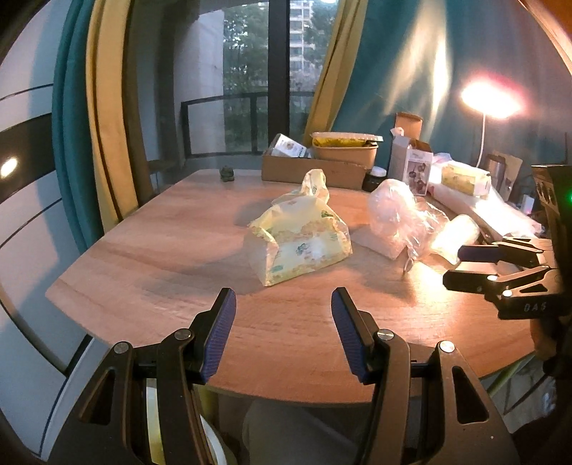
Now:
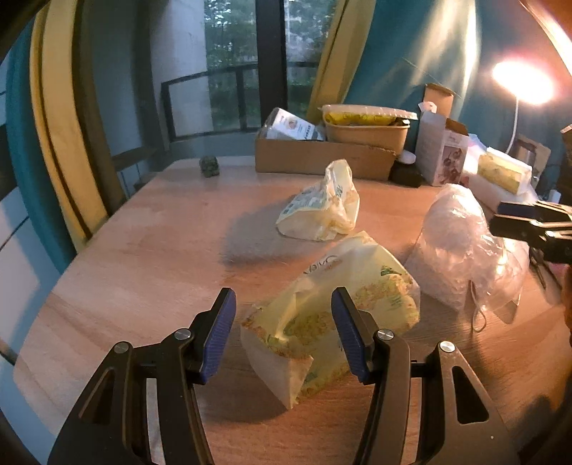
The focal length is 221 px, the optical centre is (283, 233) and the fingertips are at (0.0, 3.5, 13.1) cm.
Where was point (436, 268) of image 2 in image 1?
[377, 235]
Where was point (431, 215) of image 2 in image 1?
[373, 199]
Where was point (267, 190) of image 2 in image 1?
[269, 192]
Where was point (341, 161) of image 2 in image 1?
[318, 170]
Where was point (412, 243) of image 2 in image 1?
[365, 223]
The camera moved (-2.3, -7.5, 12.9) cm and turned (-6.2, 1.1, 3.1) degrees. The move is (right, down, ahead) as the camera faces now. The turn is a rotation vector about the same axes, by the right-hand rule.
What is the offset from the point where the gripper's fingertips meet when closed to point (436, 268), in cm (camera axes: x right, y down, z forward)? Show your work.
Match in image 1: (377, 235)
Lens distortion: too large to triangulate
Depth by eye ≈ 18.0 cm
Right of the camera ≈ 15.2 cm
Down from the camera ≈ 3.5 cm
From the fingertips = (right, down, depth) - fingertips = (15.2, 3.5, 18.0) - (0.0, 3.5, 13.1) = (15.2, 0.0, 4.9) cm
Between the fingers? no
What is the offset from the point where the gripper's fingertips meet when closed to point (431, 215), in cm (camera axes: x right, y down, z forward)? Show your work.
Match in image 1: (373, 199)
Lens distortion: too large to triangulate
Depth by eye ≈ 17.9 cm
Right of the camera ≈ 14.3 cm
Down from the camera ≈ -1.7 cm
From the fingertips = (right, down, depth) - fingertips = (14.3, -1.7, 17.9) - (0.0, 3.5, 13.1) = (14.3, -5.2, 4.8) cm
Between the fingers? no
